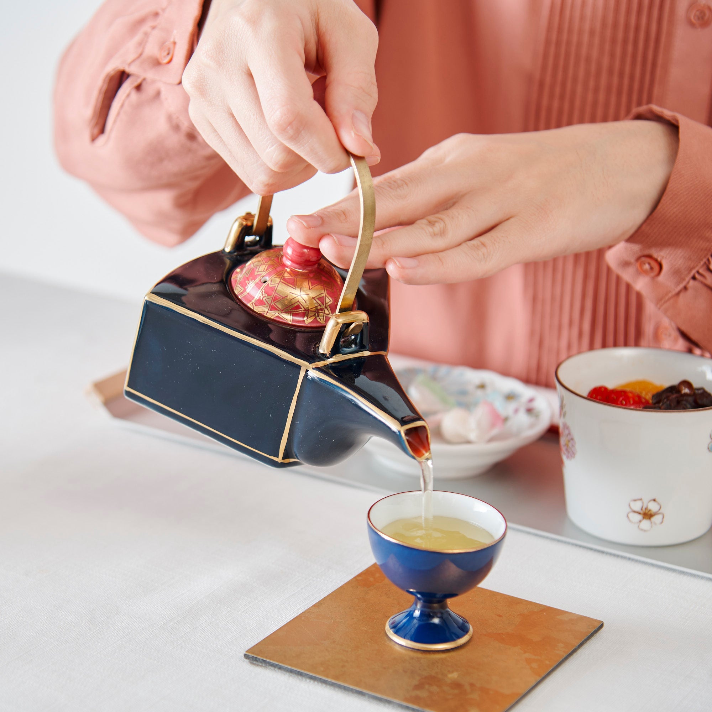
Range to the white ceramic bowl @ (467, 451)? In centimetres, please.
About 65.0 centimetres.

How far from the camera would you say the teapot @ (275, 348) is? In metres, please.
It's about 0.514 metres away.

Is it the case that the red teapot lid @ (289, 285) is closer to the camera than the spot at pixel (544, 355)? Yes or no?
Yes.

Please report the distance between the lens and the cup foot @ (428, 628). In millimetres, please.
That's 523 millimetres.

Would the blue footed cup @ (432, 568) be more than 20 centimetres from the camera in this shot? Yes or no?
Yes.

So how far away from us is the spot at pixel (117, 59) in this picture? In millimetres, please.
735 millimetres.

